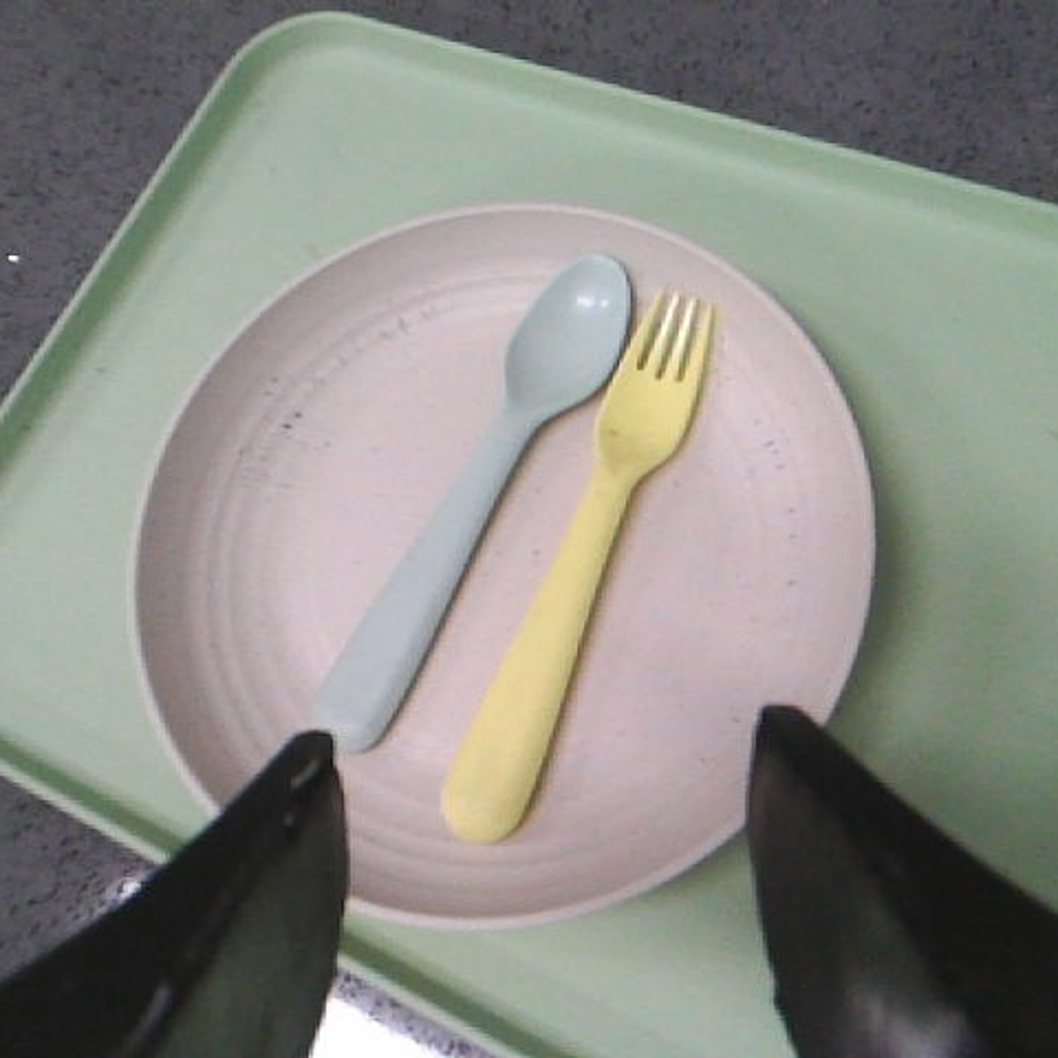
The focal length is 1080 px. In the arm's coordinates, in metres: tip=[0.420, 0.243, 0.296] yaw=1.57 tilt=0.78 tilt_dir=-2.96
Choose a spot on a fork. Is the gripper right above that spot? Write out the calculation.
Fork: at (653, 395)
Spot straight below the gripper: (686, 895)
Error right in the image: about 0.001 m
Error up in the image: about 0.137 m
Image right, in the arm's axes = (cos(yaw), sin(yaw)) = (cos(1.57), sin(1.57)) = (0.001, 1.000)
Image up, in the arm's axes = (-sin(yaw), cos(yaw)) = (-1.000, 0.001)
Move = error right * image right + error up * image up = 0.001 * (0.001, 1.000) + 0.137 * (-1.000, 0.001) = (-0.137, 0.001) m
Goal = tip + move = (0.420, 0.243) + (-0.137, 0.001) = (0.283, 0.244) m
Length of the move = sqrt((-0.137)^2 + 0.001^2) = 0.137 m
Lined up (within 0.02 m)? 0.137 >= 0.02, so no
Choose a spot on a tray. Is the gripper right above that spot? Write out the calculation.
Tray: at (1039, 362)
Spot straight below the gripper: (686, 895)
Error right in the image: about 0.109 m
Error up in the image: about 0.139 m
Image right, in the arm's axes = (cos(yaw), sin(yaw)) = (cos(1.57), sin(1.57)) = (0.001, 1.000)
Image up, in the arm's axes = (-sin(yaw), cos(yaw)) = (-1.000, 0.001)
Move = error right * image right + error up * image up = 0.109 * (0.001, 1.000) + 0.139 * (-1.000, 0.001) = (-0.139, 0.109) m
Goal = tip + move = (0.420, 0.243) + (-0.139, 0.109) = (0.281, 0.352) m
Length of the move = sqrt((-0.139)^2 + 0.109^2) = 0.177 m
Lined up (within 0.02 m)? 0.177 >= 0.02, so no
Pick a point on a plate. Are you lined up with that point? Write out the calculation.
Plate: at (318, 441)
Spot straight below the gripper: (686, 895)
Error right in the image: about -0.102 m
Error up in the image: about 0.132 m
Image right, in the arm's axes = (cos(yaw), sin(yaw)) = (cos(1.57), sin(1.57)) = (0.001, 1.000)
Image up, in the arm's axes = (-sin(yaw), cos(yaw)) = (-1.000, 0.001)
Move = error right * image right + error up * image up = -0.102 * (0.001, 1.000) + 0.132 * (-1.000, 0.001) = (-0.132, -0.102) m
Goal = tip + move = (0.420, 0.243) + (-0.132, -0.102) = (0.288, 0.141) m
Length of the move = sqrt((-0.132)^2 + (-0.102)^2) = 0.167 m
Lined up (within 0.02 m)? 0.167 >= 0.02, so no
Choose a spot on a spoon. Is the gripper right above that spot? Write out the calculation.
Spoon: at (565, 351)
Spot straight below the gripper: (686, 895)
Error right in the image: about -0.024 m
Error up in the image: about 0.151 m
Image right, in the arm's axes = (cos(yaw), sin(yaw)) = (cos(1.57), sin(1.57)) = (0.001, 1.000)
Image up, in the arm's axes = (-sin(yaw), cos(yaw)) = (-1.000, 0.001)
Move = error right * image right + error up * image up = -0.024 * (0.001, 1.000) + 0.151 * (-1.000, 0.001) = (-0.151, -0.024) m
Goal = tip + move = (0.420, 0.243) + (-0.151, -0.024) = (0.269, 0.219) m
Length of the move = sqrt((-0.151)^2 + (-0.024)^2) = 0.153 m
Lined up (within 0.02 m)? 0.153 >= 0.02, so no
